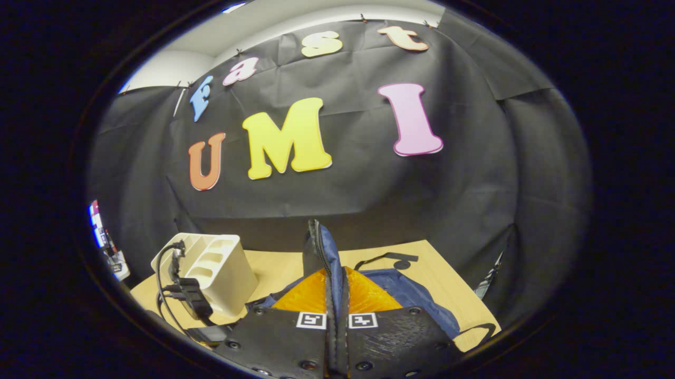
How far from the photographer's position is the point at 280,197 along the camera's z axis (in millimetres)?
621

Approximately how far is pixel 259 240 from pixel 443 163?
789 mm

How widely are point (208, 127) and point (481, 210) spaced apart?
51.31 inches

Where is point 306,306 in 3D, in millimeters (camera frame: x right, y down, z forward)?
(-16, 64, 81)

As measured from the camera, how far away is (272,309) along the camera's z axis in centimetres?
6.8

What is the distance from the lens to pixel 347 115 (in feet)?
1.653

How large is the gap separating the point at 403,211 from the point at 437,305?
1.206 feet

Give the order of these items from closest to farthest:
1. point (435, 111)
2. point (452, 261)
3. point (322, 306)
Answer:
point (322, 306)
point (435, 111)
point (452, 261)

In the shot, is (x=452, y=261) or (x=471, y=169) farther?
(x=452, y=261)

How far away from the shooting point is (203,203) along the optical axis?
0.714m

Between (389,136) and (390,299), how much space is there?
0.513 metres

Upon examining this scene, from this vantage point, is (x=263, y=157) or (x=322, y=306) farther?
(x=263, y=157)

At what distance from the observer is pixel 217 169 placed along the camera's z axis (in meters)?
0.664

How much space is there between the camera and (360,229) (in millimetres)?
599

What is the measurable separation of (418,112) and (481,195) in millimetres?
391

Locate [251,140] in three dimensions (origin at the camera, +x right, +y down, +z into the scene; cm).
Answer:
(-34.2, -30.4, 60.9)

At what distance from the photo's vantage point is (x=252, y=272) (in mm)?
438

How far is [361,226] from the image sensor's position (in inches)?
23.33

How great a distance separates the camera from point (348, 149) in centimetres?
52.6

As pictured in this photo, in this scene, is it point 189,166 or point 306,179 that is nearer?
point 306,179

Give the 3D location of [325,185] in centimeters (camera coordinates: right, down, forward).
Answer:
(-3.0, -7.9, 57.1)

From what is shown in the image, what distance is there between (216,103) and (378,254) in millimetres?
1126

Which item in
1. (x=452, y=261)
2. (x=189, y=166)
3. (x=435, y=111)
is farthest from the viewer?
(x=189, y=166)
